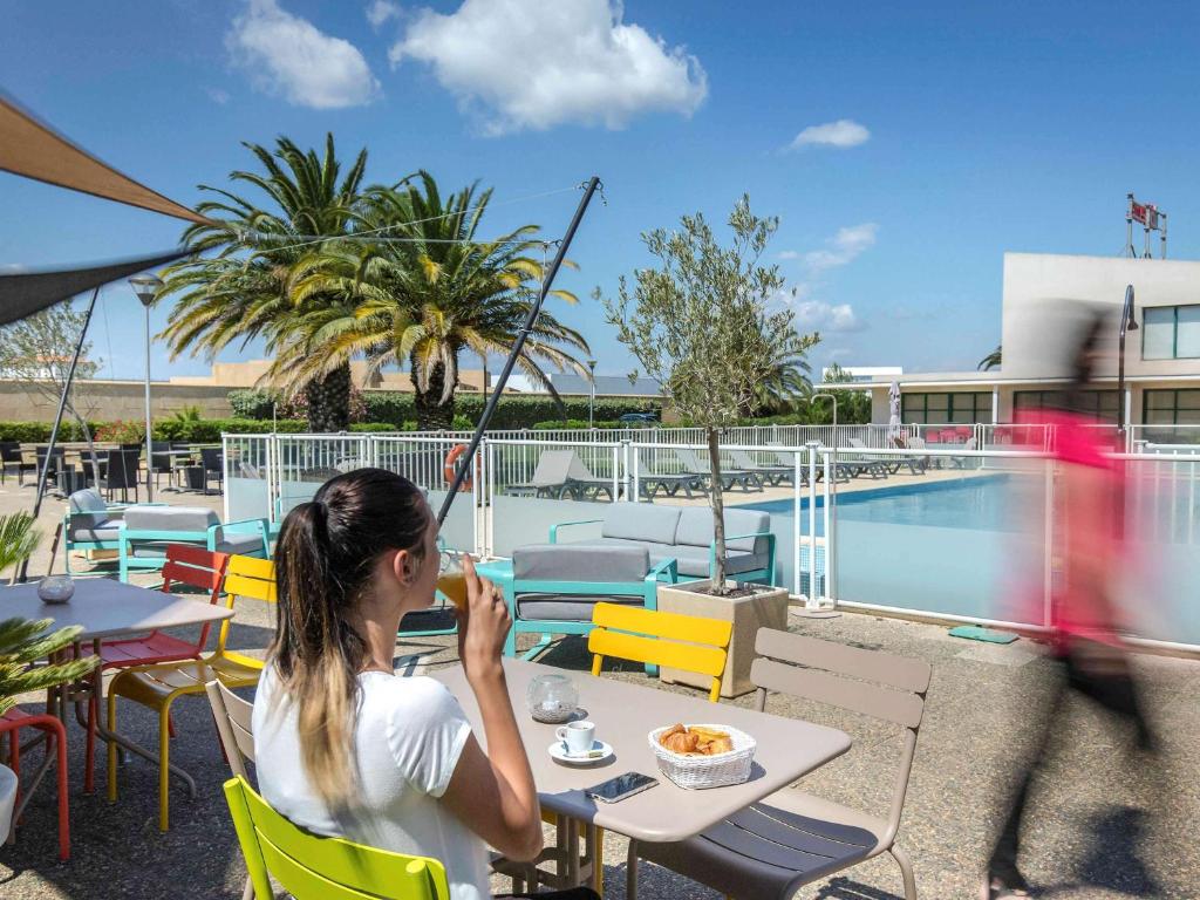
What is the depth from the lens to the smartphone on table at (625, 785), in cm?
226.6
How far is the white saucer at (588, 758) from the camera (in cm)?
247.3
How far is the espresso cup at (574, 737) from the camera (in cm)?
247.5
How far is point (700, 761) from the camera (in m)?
2.28
